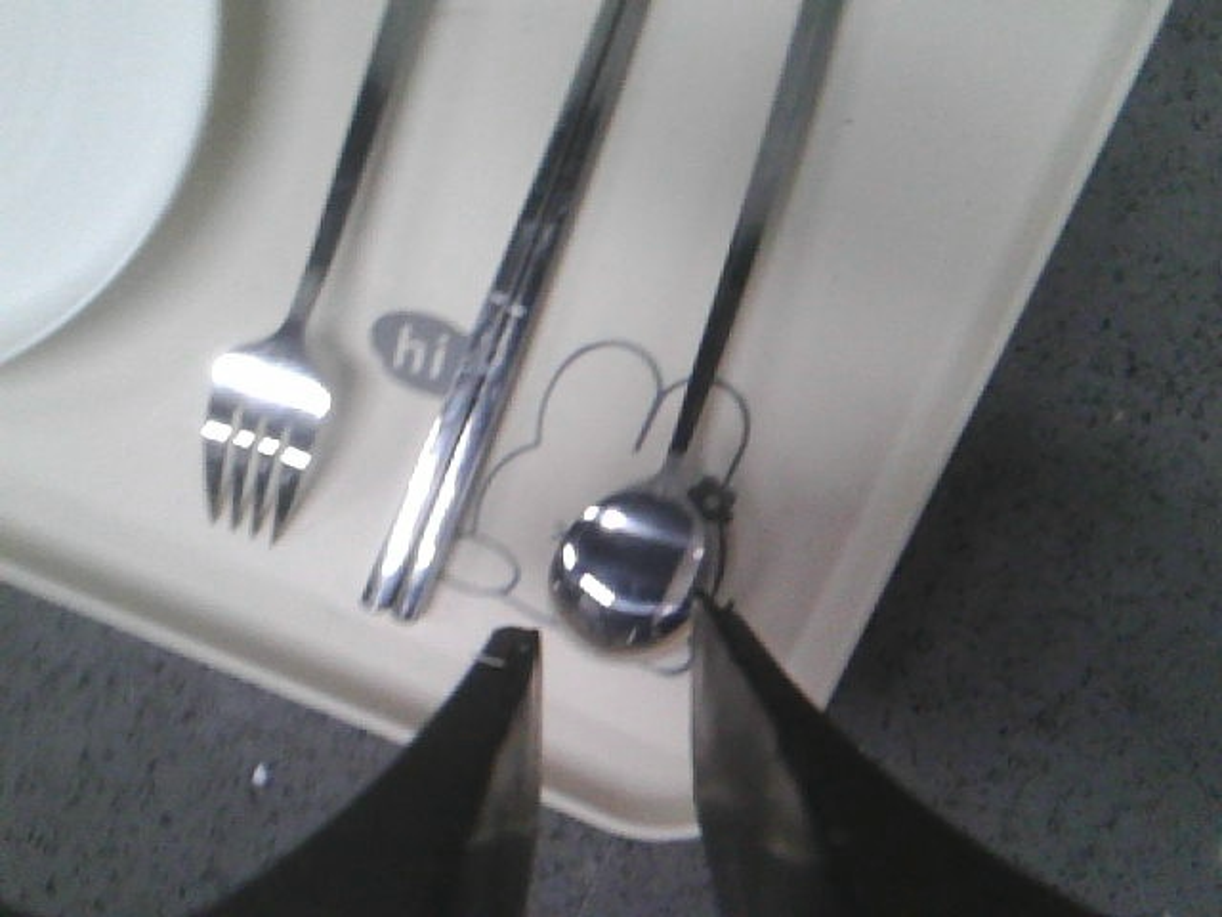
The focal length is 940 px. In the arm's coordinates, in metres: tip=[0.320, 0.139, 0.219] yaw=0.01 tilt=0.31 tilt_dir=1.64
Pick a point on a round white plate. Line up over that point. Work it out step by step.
Round white plate: pixel (104, 81)
Going straight down, the gripper lands at: (632, 552)
Error right in the picture ~ -0.112 m
Error up in the picture ~ 0.106 m
Picture right, in the arm's axes = (cos(yaw), sin(yaw)) = (cos(0.01), sin(0.01)) = (1.000, 0.010)
Picture up, in the arm's axes = (-sin(yaw), cos(yaw)) = (-0.010, 1.000)
Move = error right * picture right + error up * picture up = -0.112 * (1.000, 0.010) + 0.106 * (-0.010, 1.000) = (-0.113, 0.105) m
Target = tip + move = (0.320, 0.139) + (-0.113, 0.105) = (0.207, 0.244) m
Distance to move = sqrt((-0.113)**2 + 0.105**2) = 0.154 m
Lined up already (within 0.02 m)? 0.154 >= 0.02, so no
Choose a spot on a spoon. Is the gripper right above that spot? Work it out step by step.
Spoon: pixel (634, 562)
Going straight down, the gripper lands at: (632, 552)
Error right in the picture ~ 0.000 m
Error up in the picture ~ -0.003 m
Picture right, in the arm's axes = (cos(yaw), sin(yaw)) = (cos(0.01), sin(0.01)) = (1.000, 0.010)
Picture up, in the arm's axes = (-sin(yaw), cos(yaw)) = (-0.010, 1.000)
Move = error right * picture right + error up * picture up = 0.000 * (1.000, 0.010) + (-0.003) * (-0.010, 1.000) = (0.000, -0.003) m
Target = tip + move = (0.320, 0.139) + (0.000, -0.003) = (0.320, 0.136) m
Distance to move = sqrt(0.000**2 + (-0.003)**2) = 0.003 m
Lined up (within 0.02 m)? 0.003 < 0.02, so yes
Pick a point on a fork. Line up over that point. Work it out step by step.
Fork: pixel (270, 405)
Going straight down, the gripper lands at: (632, 552)
Error right in the picture ~ -0.077 m
Error up in the picture ~ 0.036 m
Picture right, in the arm's axes = (cos(yaw), sin(yaw)) = (cos(0.01), sin(0.01)) = (1.000, 0.010)
Picture up, in the arm's axes = (-sin(yaw), cos(yaw)) = (-0.010, 1.000)
Move = error right * picture right + error up * picture up = -0.077 * (1.000, 0.010) + 0.036 * (-0.010, 1.000) = (-0.077, 0.035) m
Target = tip + move = (0.320, 0.139) + (-0.077, 0.035) = (0.243, 0.174) m
Distance to move = sqrt((-0.077)**2 + 0.035**2) = 0.085 m
Lined up already (within 0.02 m)? 0.085 >= 0.02, so no
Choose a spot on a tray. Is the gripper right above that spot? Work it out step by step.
Tray: pixel (965, 115)
Going straight down, the gripper lands at: (632, 552)
Error right in the picture ~ 0.075 m
Error up in the picture ~ 0.096 m
Picture right, in the arm's axes = (cos(yaw), sin(yaw)) = (cos(0.01), sin(0.01)) = (1.000, 0.010)
Picture up, in the arm's axes = (-sin(yaw), cos(yaw)) = (-0.010, 1.000)
Move = error right * picture right + error up * picture up = 0.075 * (1.000, 0.010) + 0.096 * (-0.010, 1.000) = (0.074, 0.097) m
Target = tip + move = (0.320, 0.139) + (0.074, 0.097) = (0.394, 0.236) m
Distance to move = sqrt(0.074**2 + 0.097**2) = 0.122 m
Lined up (within 0.02 m)? 0.122 >= 0.02, so no
